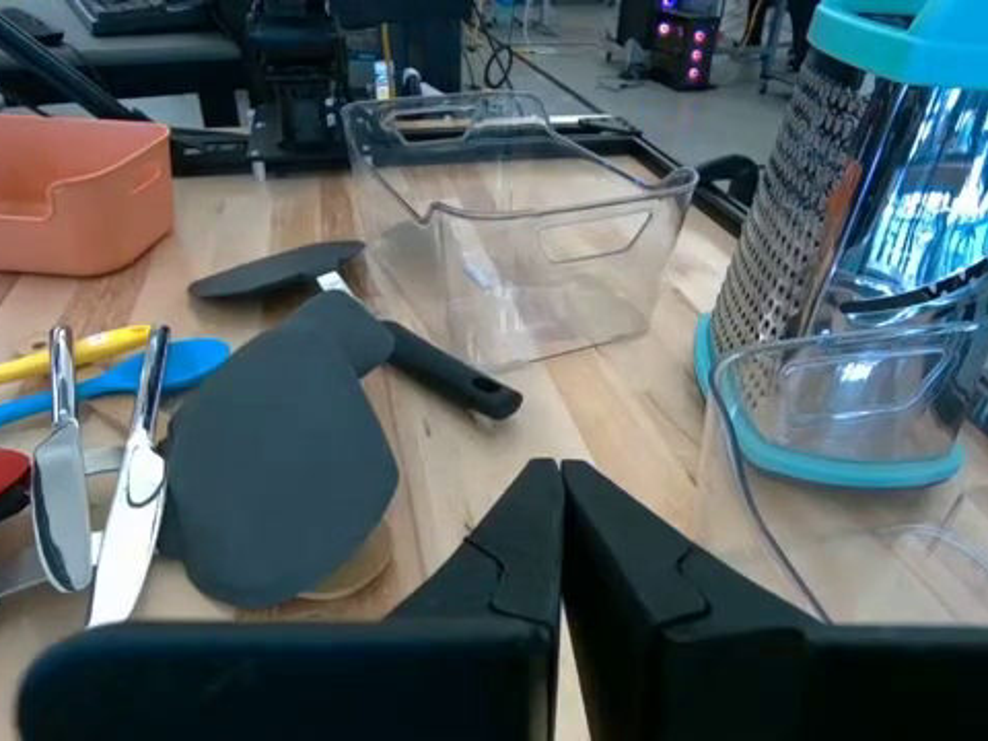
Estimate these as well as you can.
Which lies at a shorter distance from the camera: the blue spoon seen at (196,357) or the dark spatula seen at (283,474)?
dark spatula
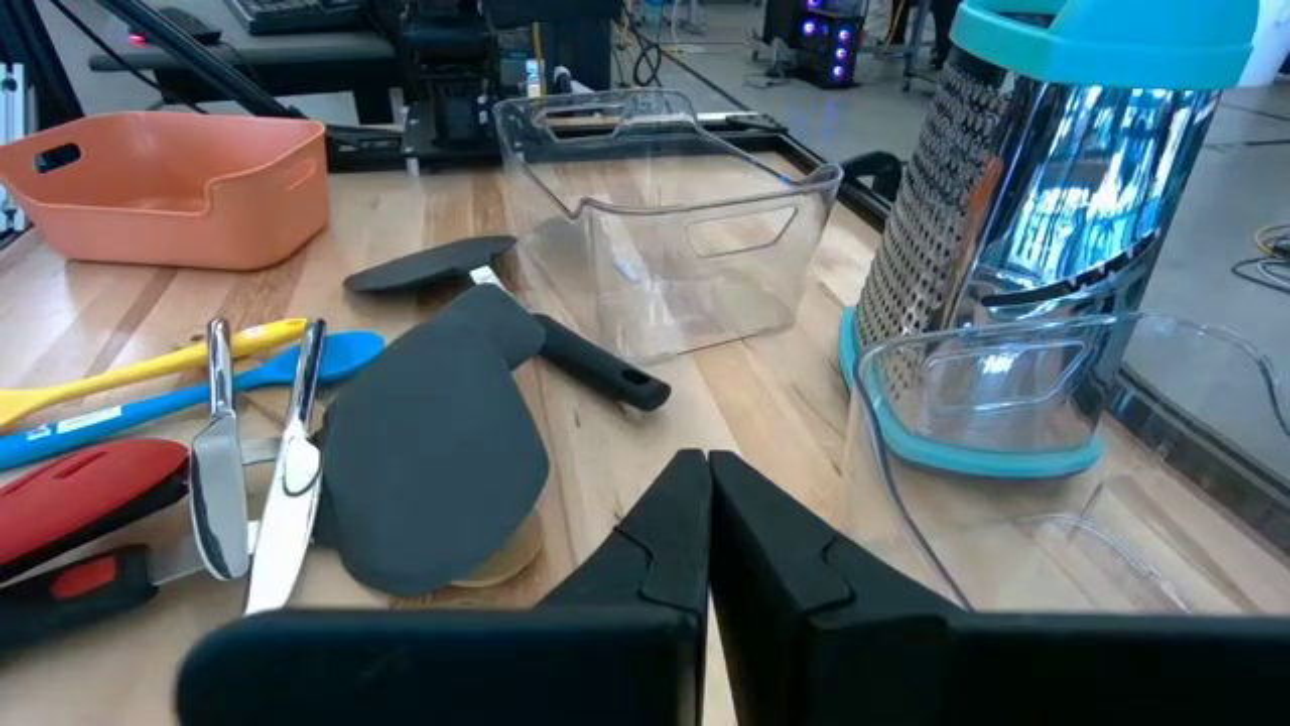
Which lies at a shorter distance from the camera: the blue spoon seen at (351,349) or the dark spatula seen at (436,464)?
dark spatula
